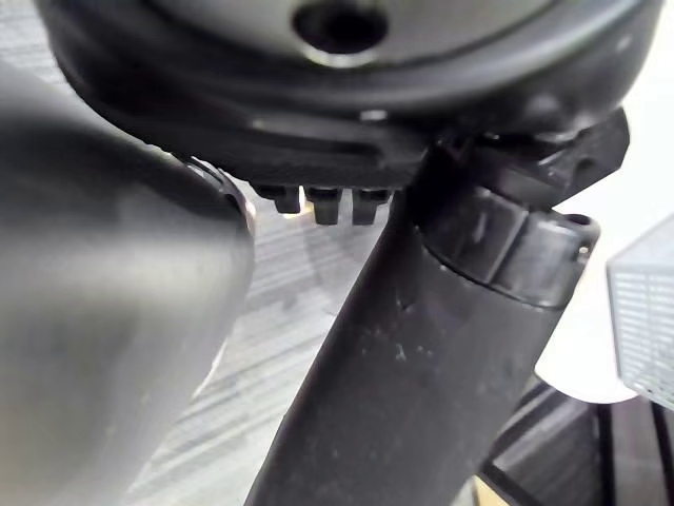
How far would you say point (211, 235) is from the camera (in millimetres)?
102

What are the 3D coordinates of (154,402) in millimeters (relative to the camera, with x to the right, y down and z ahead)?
(-59, 40, 94)

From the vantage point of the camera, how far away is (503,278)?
0.063 m

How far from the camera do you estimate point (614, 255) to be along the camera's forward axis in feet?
1.520

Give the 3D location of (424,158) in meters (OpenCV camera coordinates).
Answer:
(0.015, -0.023, 0.065)

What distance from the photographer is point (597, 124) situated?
54 millimetres

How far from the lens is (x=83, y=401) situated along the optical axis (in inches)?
2.81

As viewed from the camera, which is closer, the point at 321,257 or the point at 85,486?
the point at 85,486

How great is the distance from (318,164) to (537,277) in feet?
0.163

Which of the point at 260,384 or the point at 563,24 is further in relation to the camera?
the point at 260,384

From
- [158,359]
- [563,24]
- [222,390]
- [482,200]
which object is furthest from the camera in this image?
[222,390]

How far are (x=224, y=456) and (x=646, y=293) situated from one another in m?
0.863

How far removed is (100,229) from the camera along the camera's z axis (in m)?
0.068

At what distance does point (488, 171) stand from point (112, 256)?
8.5 centimetres

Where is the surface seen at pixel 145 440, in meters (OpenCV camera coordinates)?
(-0.065, 0.054, 0.098)

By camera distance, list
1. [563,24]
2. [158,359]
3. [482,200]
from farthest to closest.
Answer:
1. [158,359]
2. [482,200]
3. [563,24]

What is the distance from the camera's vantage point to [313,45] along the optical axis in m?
0.043

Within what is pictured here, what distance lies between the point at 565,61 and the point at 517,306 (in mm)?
42

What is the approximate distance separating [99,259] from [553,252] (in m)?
0.096

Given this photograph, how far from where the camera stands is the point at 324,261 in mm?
727

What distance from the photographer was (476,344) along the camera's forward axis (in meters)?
0.066

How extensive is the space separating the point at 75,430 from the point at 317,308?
2.198 ft

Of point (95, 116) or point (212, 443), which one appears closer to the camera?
point (95, 116)
